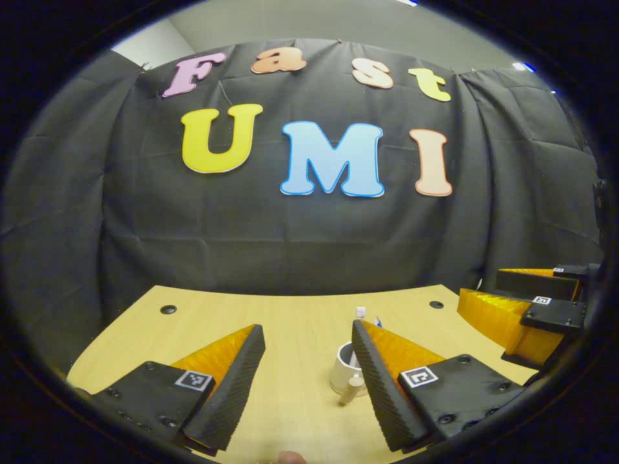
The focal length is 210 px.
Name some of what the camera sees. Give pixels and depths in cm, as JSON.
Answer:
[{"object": "light wooden desk", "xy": [300, 316], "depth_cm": 53.9}]

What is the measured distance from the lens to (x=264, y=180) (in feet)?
2.083

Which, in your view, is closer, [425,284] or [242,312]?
[242,312]

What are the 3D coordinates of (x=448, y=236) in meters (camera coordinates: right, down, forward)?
(0.578, 0.019, 0.717)

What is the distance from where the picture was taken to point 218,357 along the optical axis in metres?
0.082

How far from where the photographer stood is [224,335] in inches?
16.38

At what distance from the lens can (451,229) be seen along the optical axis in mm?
711

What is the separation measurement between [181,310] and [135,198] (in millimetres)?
518

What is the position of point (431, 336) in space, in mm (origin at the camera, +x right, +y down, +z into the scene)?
(327, 306, 407)

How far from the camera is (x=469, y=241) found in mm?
735

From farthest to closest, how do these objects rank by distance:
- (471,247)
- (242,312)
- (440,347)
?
(471,247) → (242,312) → (440,347)

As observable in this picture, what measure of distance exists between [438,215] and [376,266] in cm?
33.9

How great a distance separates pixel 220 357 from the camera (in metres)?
0.083

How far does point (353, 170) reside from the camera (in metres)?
0.632

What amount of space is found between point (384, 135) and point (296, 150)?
317 mm

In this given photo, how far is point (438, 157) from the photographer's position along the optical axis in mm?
624

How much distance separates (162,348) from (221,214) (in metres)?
0.499

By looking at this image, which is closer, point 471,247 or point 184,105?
point 184,105
